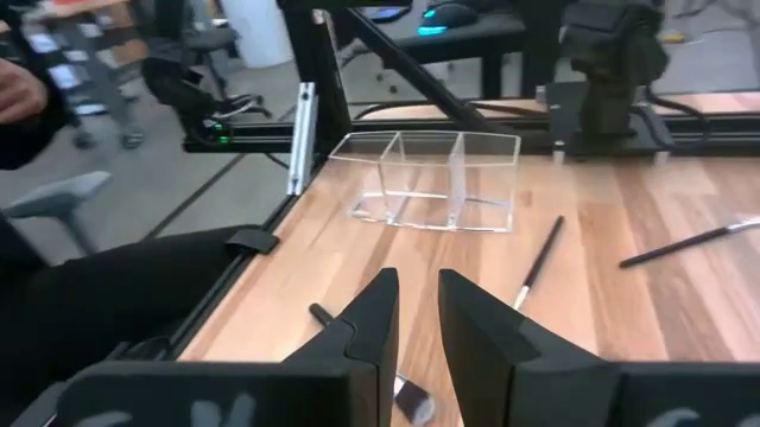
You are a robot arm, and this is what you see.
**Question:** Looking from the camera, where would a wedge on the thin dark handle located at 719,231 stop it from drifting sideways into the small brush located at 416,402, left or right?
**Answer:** left

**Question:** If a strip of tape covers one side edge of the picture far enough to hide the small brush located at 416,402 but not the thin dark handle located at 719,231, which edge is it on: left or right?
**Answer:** left

